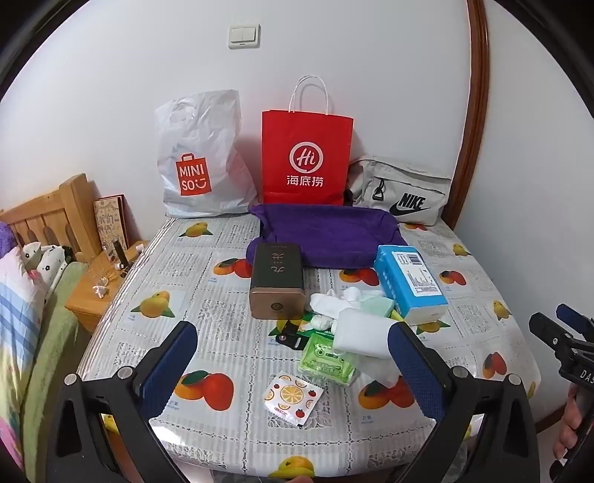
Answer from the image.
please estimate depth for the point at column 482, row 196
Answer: 58.9 cm
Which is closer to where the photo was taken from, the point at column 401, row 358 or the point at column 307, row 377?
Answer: the point at column 401, row 358
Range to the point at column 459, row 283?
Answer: 43.4 cm
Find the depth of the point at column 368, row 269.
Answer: 45.5 cm
